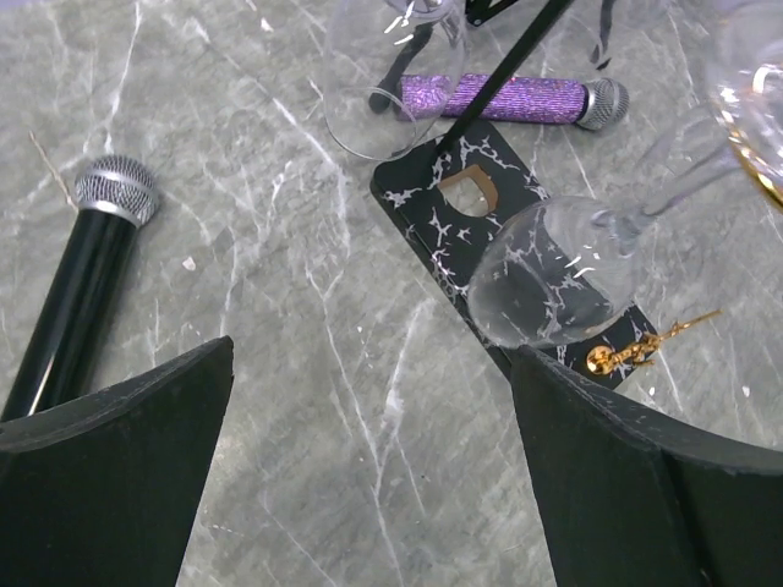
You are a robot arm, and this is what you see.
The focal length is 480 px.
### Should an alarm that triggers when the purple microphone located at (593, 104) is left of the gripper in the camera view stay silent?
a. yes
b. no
a

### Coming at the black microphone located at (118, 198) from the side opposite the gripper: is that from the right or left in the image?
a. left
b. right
a

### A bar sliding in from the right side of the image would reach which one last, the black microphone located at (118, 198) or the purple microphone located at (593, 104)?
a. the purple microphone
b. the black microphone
b

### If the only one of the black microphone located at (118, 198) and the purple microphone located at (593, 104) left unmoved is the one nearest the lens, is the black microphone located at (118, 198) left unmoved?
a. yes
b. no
a

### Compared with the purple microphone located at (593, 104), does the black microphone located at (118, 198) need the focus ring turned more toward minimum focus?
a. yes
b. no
a

